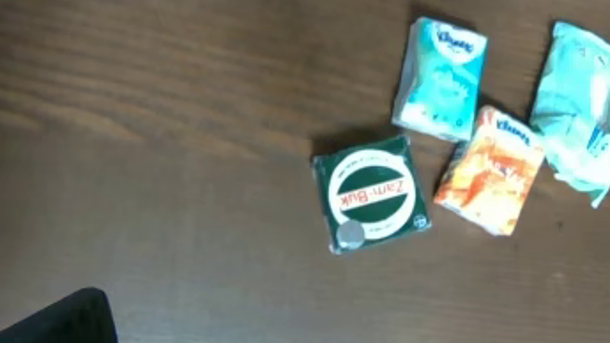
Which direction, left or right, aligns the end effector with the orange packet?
right
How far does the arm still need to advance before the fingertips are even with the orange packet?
0.253m
